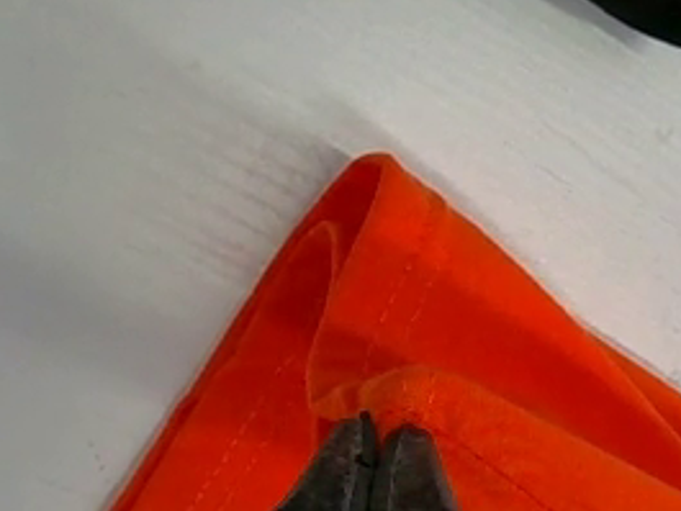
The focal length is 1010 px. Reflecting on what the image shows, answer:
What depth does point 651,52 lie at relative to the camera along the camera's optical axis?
24.4 cm

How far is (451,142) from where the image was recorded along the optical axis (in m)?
0.23

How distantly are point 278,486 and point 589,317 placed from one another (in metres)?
0.09

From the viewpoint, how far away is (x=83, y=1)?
217 millimetres

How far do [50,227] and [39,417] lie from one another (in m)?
0.04

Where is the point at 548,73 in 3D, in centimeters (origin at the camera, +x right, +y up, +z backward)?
(4.9, 4.3, -23.9)

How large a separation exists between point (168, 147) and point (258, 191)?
0.02 meters

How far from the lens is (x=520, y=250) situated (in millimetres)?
240

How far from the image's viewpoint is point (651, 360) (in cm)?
24.9

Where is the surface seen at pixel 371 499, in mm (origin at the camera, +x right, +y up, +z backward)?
(4, -27, -111)

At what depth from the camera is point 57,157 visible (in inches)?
8.55

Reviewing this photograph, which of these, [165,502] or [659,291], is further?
[659,291]

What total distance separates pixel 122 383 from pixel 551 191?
0.356 feet

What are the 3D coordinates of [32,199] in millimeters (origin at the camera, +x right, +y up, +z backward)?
(-64, 11, -216)

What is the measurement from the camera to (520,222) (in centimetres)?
23.9

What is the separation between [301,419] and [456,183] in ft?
0.21

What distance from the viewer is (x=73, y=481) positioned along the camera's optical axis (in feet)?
0.72

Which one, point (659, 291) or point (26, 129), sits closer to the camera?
point (26, 129)

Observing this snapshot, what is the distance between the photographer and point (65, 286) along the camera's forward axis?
8.60 inches

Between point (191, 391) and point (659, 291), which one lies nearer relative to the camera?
point (191, 391)
